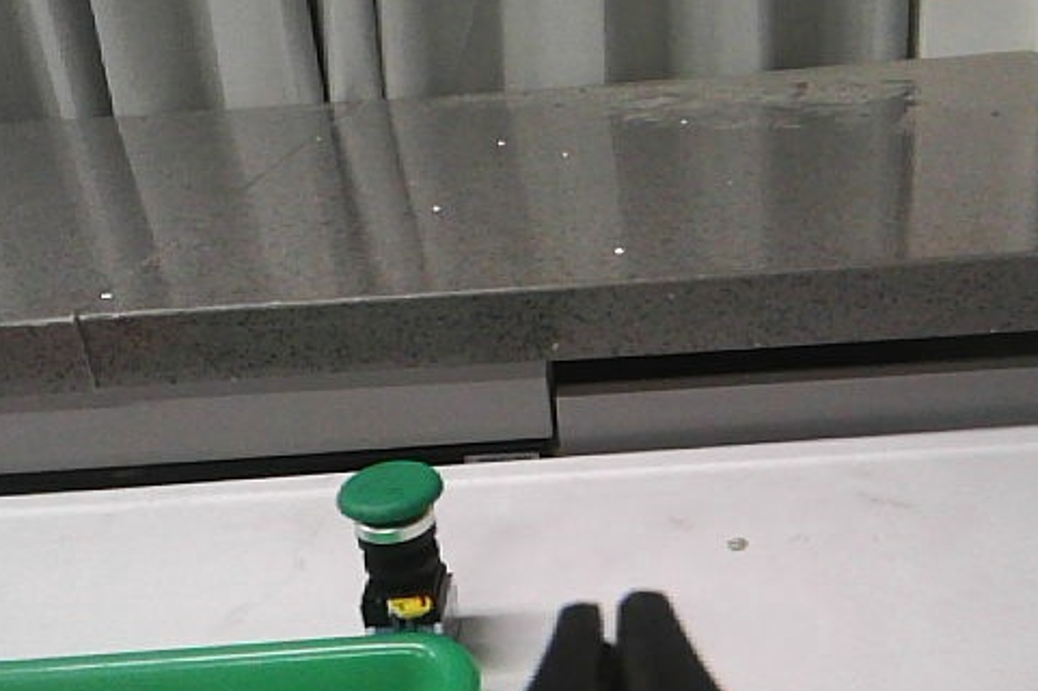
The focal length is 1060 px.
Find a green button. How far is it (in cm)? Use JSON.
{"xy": [391, 493], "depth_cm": 39.0}
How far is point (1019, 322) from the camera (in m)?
0.526
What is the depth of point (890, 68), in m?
1.052
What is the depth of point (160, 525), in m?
0.533
